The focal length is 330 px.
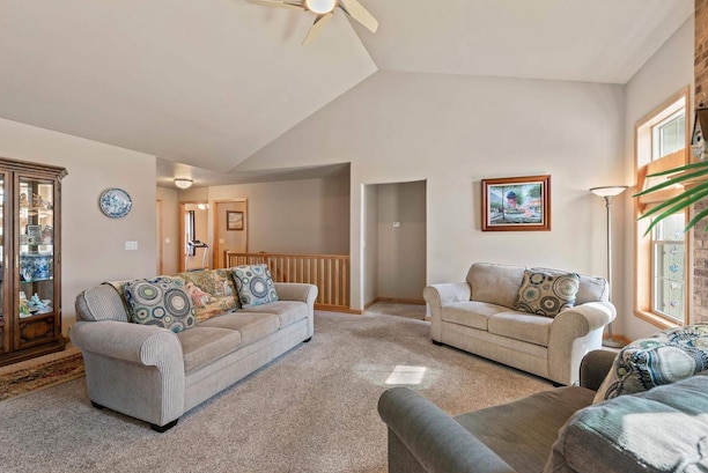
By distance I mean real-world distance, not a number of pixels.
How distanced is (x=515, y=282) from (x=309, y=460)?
272cm

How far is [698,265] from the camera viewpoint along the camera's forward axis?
2.51 meters

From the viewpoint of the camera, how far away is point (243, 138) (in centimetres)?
514

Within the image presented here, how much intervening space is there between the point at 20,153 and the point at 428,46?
448 centimetres

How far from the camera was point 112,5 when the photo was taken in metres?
2.60

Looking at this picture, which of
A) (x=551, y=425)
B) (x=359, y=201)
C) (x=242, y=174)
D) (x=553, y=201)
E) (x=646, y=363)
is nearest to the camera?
(x=646, y=363)

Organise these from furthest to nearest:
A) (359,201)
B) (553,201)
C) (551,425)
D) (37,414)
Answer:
1. (359,201)
2. (553,201)
3. (37,414)
4. (551,425)

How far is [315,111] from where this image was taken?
17.1 feet

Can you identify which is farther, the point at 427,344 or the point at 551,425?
the point at 427,344

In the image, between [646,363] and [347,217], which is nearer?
[646,363]

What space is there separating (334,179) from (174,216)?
4.16 meters

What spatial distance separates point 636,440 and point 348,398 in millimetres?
2088

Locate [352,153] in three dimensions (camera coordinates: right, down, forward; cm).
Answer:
(-3, -125, 502)

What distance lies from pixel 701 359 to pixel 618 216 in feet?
11.4

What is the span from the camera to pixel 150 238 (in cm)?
472

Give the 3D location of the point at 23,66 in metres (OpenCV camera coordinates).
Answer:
(-2.82, -1.45, 2.81)

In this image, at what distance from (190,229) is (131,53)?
656cm

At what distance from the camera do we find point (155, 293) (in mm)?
2589

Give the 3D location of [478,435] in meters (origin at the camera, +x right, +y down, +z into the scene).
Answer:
(0.46, 0.74, 1.25)

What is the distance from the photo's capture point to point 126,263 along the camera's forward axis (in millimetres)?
4424

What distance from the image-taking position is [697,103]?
2480 mm

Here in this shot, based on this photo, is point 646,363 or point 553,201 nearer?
point 646,363

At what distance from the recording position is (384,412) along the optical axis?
128 centimetres
